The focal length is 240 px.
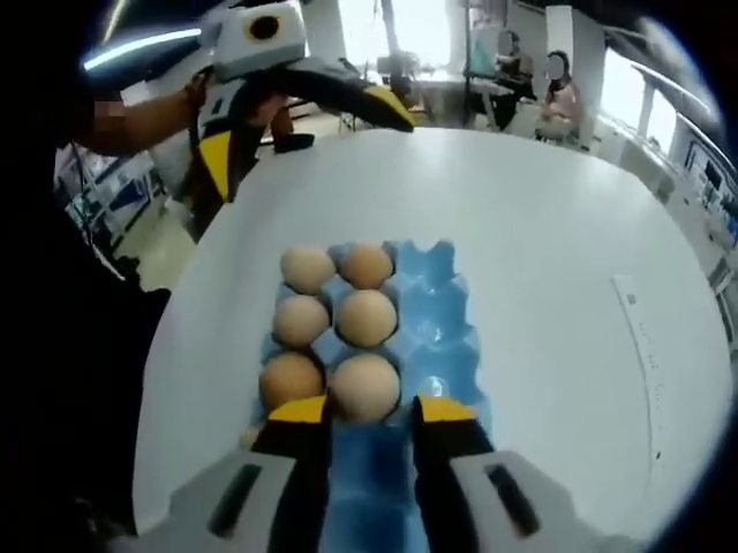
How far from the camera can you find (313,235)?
26.7 cm

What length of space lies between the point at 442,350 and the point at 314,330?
0.08 metres

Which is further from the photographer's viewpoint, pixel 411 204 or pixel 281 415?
pixel 411 204

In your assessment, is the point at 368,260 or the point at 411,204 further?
the point at 411,204

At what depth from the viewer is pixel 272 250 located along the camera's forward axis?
0.26m

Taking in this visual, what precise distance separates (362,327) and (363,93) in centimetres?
16.2

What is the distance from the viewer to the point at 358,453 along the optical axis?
0.379 feet

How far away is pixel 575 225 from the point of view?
243 mm

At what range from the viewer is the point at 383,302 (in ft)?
0.49

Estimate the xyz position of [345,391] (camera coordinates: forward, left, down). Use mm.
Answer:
(117, 14, 56)

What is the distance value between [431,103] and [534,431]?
243.8 centimetres

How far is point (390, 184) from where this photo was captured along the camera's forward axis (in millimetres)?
318

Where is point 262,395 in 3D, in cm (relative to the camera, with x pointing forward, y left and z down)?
(12.3, 6.6, 6.7)

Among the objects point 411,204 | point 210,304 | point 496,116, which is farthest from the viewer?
point 496,116

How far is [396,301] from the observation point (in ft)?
0.54

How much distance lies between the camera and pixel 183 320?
0.21 metres

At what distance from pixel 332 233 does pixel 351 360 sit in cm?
17.1

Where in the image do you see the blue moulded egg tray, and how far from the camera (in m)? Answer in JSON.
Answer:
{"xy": [432, 317], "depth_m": 0.167}
